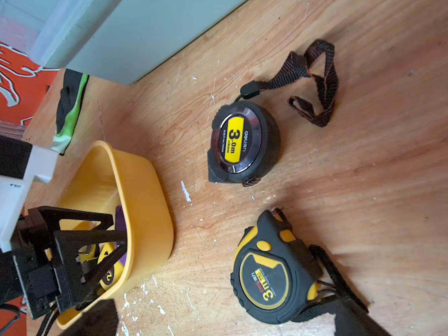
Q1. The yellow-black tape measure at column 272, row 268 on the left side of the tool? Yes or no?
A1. No.

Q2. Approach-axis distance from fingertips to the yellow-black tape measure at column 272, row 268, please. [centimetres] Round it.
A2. Approx. 5 cm.

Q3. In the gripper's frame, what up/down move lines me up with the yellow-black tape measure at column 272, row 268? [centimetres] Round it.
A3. Down by 3 cm.

